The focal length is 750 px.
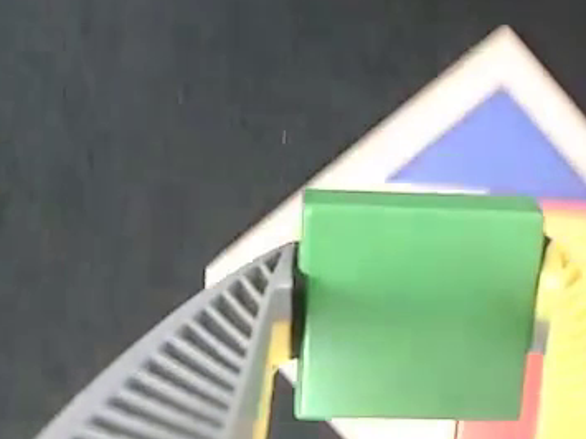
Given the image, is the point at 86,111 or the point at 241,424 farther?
the point at 86,111

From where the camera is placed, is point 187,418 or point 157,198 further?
point 157,198

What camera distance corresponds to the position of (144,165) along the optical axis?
237mm

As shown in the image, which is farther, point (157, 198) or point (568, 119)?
point (157, 198)

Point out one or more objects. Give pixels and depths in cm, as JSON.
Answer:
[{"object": "green square", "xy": [420, 325], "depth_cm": 12.1}, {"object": "square wooden tray", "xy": [502, 45], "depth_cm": 20.8}]

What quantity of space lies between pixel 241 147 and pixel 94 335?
0.08 metres

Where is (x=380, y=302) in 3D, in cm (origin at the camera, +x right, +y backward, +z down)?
(1.4, -12.0, 1.3)

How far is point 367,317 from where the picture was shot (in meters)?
0.12

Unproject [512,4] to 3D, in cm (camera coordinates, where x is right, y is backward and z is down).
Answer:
(6.2, -20.5, -6.1)

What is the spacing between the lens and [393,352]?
123mm

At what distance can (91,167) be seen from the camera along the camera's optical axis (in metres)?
0.24

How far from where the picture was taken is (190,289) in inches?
9.72

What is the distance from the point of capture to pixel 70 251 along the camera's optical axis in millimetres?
249

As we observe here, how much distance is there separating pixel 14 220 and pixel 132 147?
1.82 inches

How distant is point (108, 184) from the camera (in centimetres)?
24.1

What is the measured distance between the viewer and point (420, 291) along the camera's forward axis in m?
0.12

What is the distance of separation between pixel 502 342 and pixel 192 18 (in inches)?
5.62

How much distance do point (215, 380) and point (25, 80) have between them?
16.8cm
